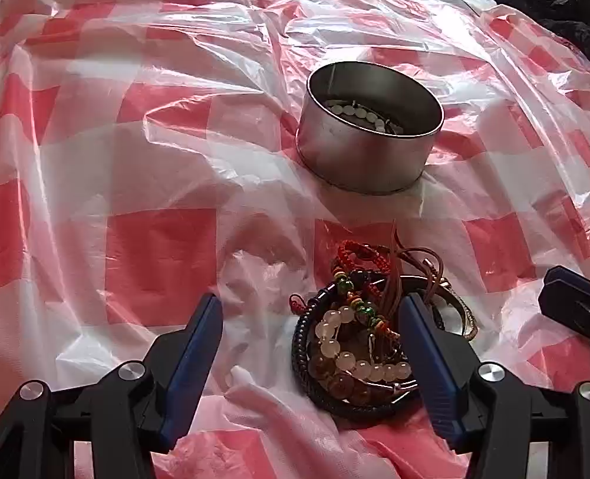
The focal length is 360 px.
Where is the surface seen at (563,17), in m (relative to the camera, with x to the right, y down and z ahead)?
(0.602, -0.480, 0.527)

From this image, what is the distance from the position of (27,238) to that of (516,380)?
190mm

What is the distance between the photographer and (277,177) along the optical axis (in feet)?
0.659

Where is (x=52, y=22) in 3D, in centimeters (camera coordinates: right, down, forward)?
(-22.2, -18.7, 22.7)

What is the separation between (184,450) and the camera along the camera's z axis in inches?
4.53

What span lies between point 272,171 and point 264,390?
119 mm

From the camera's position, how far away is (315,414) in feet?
0.447

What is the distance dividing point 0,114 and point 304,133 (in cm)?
20.3

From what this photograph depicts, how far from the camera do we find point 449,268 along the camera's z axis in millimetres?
209

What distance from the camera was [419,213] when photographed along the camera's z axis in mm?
228

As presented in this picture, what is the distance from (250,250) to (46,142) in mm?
143

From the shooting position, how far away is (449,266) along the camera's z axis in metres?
0.209

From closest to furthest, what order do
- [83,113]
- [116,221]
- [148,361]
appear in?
[148,361] → [116,221] → [83,113]

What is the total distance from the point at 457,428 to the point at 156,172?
170 mm

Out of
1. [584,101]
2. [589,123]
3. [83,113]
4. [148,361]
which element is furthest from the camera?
[584,101]

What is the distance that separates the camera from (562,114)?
33.3 centimetres

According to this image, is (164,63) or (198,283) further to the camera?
(164,63)

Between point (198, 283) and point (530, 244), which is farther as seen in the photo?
point (530, 244)

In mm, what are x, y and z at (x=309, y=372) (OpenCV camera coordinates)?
(6, 57, 149)

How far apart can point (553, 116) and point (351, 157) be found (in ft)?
0.966

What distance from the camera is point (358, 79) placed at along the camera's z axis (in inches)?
10.44

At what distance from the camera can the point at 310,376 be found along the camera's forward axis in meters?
0.148

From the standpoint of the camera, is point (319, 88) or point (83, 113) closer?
point (83, 113)
